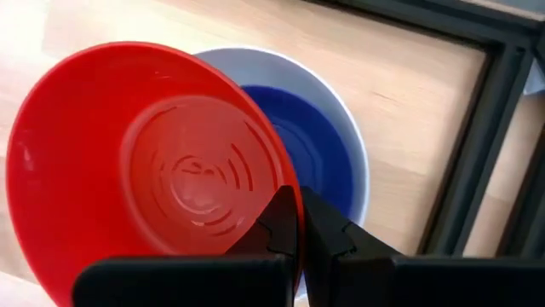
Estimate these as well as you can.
Query: Who's closer to the camera, the red bowl located at (140, 162) or the white bowl located at (357, 148)?
Result: the red bowl
Query: Along the viewing direction, how far away is the dark blue bowl located at (311, 153)?
Result: 0.186 metres
Query: In terms of distance from the camera, does the spot at (276, 24) exceed the spot at (121, 66)? Yes or no?
Result: yes
Query: distance camera the spot at (127, 145)
Result: 0.131 metres
Query: How far apart are the white bowl located at (357, 148) and the red bowl located at (140, 162) in real space, point to point?
Result: 0.117 metres
Query: I'd like to know the distance between the spot at (121, 66) and the dark blue bowl located at (311, 153).
Result: 0.121 metres
Query: Can you tell me whether the spot at (27, 129) or the spot at (434, 53) is closer to the camera?
Result: the spot at (27, 129)
Query: From the camera, how far is the spot at (484, 16)?
Result: 0.193 metres
